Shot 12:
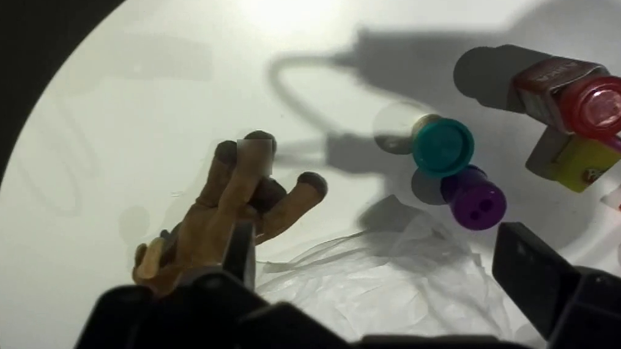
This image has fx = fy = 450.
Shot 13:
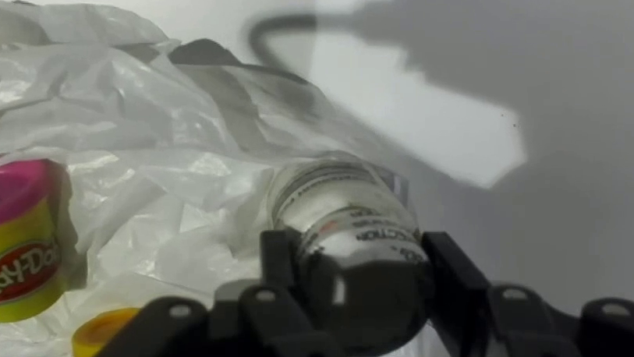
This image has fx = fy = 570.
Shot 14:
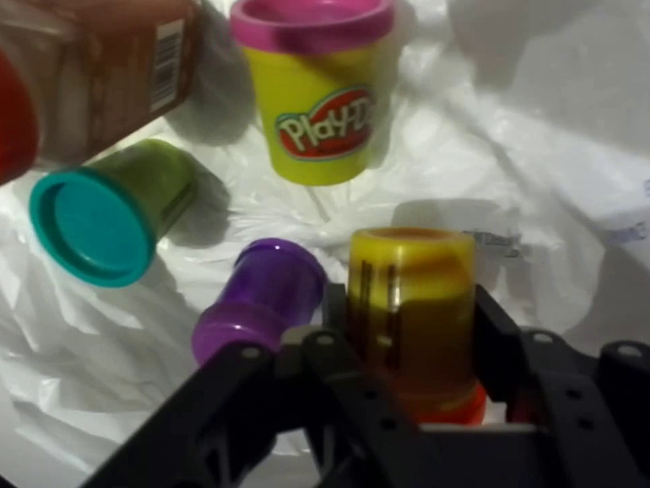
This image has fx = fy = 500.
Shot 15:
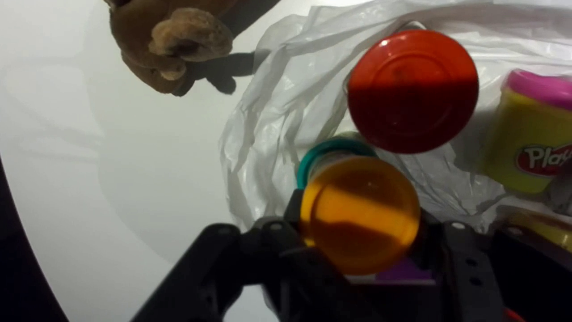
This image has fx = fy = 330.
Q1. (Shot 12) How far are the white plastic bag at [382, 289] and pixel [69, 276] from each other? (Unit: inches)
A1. 14.4

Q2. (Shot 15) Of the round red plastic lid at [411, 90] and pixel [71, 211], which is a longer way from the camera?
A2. pixel [71, 211]

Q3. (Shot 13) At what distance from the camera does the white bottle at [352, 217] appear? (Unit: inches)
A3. 6.3

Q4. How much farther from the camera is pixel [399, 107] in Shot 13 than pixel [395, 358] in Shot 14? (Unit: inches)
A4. 3.5

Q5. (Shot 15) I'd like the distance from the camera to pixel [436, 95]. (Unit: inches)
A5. 4.5

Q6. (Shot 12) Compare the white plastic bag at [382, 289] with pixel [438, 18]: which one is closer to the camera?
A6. pixel [438, 18]

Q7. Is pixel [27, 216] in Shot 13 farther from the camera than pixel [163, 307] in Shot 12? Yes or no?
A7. yes

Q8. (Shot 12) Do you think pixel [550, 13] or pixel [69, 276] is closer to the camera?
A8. pixel [550, 13]

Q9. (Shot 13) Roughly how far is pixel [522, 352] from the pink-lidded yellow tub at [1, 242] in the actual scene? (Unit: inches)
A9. 7.2

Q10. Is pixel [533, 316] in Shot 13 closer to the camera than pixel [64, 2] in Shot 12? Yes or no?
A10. yes

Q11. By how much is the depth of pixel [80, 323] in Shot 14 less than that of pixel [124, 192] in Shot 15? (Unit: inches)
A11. 3.8

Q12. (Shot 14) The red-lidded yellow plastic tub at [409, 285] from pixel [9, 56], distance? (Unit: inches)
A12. 4.4

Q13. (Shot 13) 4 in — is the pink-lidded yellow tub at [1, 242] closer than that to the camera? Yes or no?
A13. no

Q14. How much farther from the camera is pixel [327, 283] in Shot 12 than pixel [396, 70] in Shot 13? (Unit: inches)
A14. 10.6

